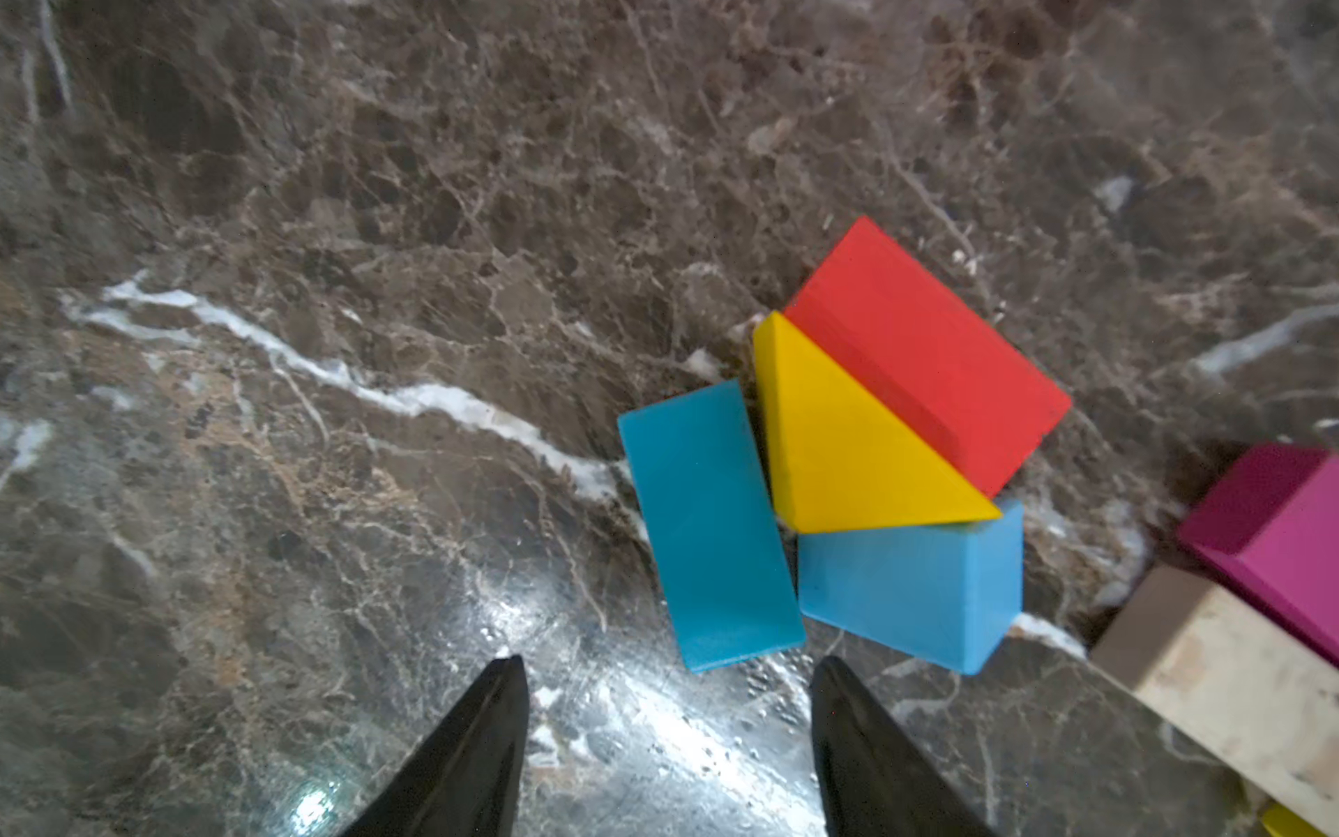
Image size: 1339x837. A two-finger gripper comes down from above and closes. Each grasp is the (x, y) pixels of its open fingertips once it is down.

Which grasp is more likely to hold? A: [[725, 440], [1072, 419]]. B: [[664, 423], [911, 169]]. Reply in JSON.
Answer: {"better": "A", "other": "slips"}

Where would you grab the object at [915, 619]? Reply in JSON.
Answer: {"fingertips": [[722, 506], [1081, 351]]}

